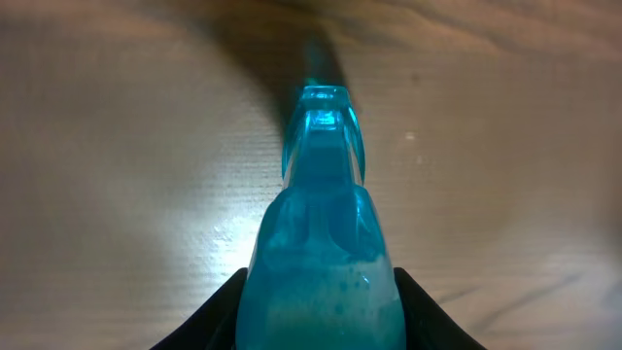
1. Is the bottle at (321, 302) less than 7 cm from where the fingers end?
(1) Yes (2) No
(1)
